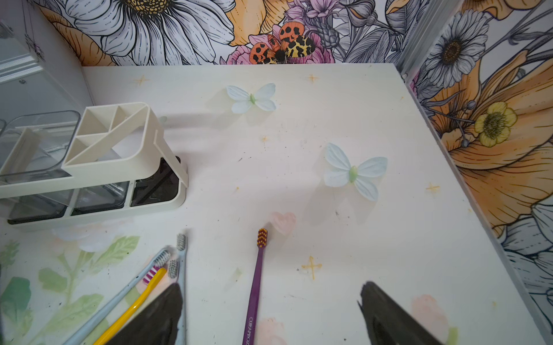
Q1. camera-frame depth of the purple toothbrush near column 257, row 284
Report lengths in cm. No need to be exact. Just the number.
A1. 24

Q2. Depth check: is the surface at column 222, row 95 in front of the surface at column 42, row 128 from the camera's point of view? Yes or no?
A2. no

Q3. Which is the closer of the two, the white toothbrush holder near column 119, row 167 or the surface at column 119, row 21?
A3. white toothbrush holder near column 119, row 167

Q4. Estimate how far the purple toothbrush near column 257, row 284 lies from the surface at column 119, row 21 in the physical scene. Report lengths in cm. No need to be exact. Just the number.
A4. 54

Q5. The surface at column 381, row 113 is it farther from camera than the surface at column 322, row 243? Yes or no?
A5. yes

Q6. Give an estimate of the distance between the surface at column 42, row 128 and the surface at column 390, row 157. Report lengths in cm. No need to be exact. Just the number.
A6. 49

